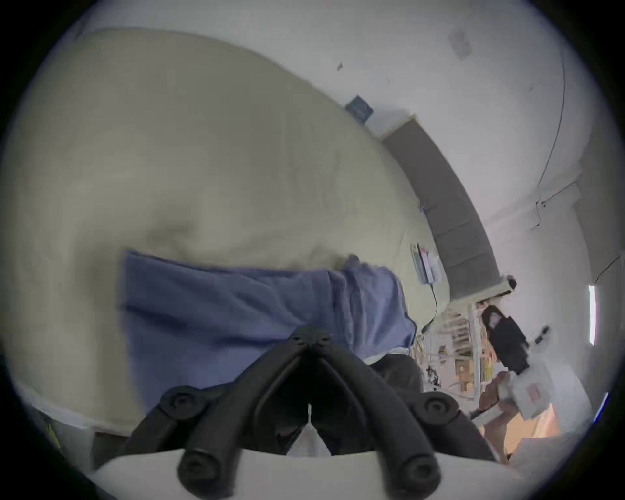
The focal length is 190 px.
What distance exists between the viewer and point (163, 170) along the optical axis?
0.156m

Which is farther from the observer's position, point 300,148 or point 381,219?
point 381,219

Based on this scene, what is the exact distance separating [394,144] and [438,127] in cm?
57.3

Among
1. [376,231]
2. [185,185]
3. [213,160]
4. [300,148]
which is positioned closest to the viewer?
[185,185]

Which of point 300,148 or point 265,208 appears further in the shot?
point 300,148

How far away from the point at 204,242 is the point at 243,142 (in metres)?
0.191

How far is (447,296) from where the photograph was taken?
72.4 centimetres

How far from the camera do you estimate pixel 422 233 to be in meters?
0.779

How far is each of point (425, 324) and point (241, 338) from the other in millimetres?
610

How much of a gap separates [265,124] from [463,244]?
36.92 inches

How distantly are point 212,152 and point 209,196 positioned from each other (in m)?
0.079

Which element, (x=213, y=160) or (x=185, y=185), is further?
(x=213, y=160)

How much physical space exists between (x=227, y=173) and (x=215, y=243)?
10.5cm

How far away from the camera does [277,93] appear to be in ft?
1.438

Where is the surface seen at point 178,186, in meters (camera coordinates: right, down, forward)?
(-0.154, -0.074, 0.166)

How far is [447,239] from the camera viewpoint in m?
0.763

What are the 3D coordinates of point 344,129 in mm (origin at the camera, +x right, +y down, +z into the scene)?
(137, -534, 691)

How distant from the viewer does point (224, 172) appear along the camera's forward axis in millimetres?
217

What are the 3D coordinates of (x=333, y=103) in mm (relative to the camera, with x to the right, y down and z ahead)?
(127, -893, 887)

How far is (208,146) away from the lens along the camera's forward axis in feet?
0.687

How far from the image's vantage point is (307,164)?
14.18 inches

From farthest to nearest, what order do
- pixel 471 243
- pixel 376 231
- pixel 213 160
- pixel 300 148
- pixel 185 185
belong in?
pixel 471 243
pixel 376 231
pixel 300 148
pixel 213 160
pixel 185 185

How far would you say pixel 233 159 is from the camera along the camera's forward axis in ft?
0.764
